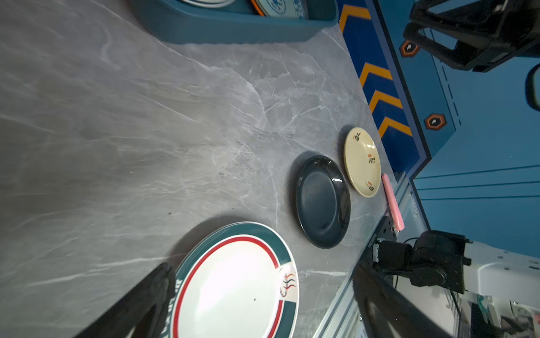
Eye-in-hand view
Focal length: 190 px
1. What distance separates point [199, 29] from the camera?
I'd say 213 millimetres.
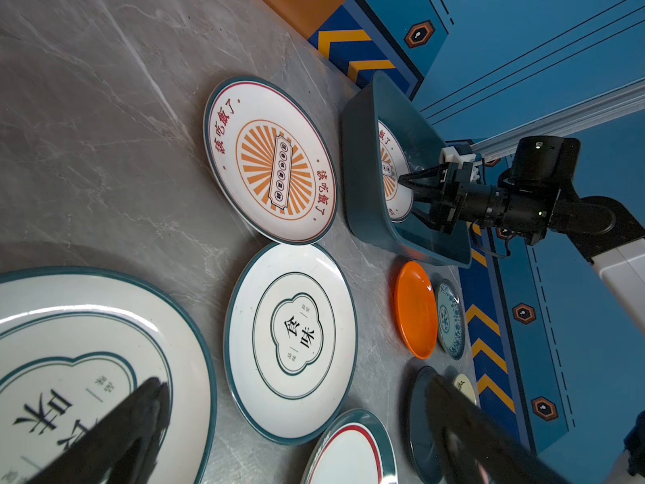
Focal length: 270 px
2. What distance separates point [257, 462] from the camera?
I'd say 233 millimetres.
